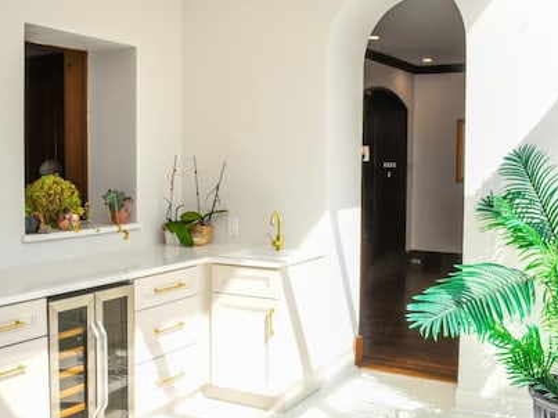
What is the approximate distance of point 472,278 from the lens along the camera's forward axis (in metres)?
3.11

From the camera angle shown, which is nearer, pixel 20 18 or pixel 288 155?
pixel 20 18

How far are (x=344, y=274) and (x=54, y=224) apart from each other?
181 centimetres

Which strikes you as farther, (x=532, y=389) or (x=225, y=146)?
(x=225, y=146)

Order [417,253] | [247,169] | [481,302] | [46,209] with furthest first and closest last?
[417,253]
[247,169]
[46,209]
[481,302]

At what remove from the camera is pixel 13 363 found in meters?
2.70

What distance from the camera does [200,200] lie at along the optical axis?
452cm

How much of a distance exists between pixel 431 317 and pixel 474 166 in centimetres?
113

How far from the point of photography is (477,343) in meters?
3.77

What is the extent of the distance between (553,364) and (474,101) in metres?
1.37

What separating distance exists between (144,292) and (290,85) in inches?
62.4

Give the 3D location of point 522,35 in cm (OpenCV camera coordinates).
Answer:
(123, -88, 358)

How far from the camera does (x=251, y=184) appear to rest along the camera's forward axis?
171 inches

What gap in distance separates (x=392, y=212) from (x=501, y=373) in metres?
5.71

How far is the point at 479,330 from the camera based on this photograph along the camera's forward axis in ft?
9.76

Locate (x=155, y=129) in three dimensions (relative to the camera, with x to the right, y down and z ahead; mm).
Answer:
(-777, -502, 4341)

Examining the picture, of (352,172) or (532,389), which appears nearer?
(532,389)

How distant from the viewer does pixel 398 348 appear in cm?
495

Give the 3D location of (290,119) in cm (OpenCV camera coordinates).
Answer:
(7, -54, 421)

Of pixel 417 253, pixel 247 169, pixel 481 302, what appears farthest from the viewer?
pixel 417 253

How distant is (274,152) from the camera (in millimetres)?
4270

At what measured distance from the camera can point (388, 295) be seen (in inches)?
267

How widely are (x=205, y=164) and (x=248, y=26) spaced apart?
2.97 ft
